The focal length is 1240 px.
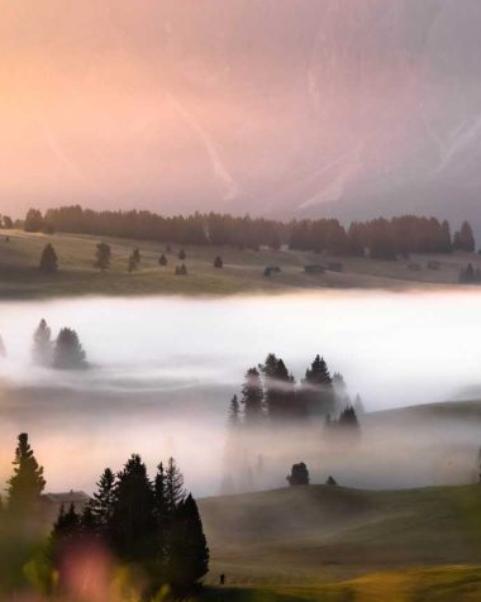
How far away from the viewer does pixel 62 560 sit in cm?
380

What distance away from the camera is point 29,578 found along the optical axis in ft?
10.0

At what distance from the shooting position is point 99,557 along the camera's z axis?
3.63 meters

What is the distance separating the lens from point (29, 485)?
4.77m

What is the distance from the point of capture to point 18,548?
3.32 metres

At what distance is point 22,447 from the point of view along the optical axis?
961 inches

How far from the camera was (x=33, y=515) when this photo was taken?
3789 mm

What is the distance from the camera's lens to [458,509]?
3.19 metres

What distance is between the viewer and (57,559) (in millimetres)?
3723
